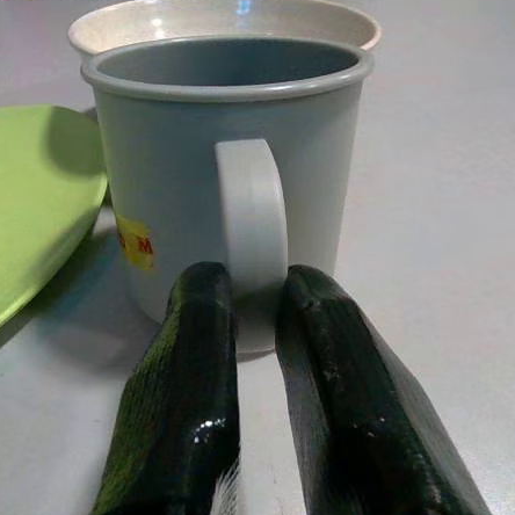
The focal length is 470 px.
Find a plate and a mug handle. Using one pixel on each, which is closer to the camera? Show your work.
Plate: at (5, 194), depth ≈ 22.2 cm
Mug handle: at (253, 204), depth ≈ 9.1 cm
Compare the depths: 9.1 < 22.2
Closer to the camera: mug handle
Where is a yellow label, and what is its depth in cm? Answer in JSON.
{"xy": [133, 234], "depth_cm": 15.0}
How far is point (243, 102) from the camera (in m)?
0.111
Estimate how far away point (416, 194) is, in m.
0.226
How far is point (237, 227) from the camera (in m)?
0.089
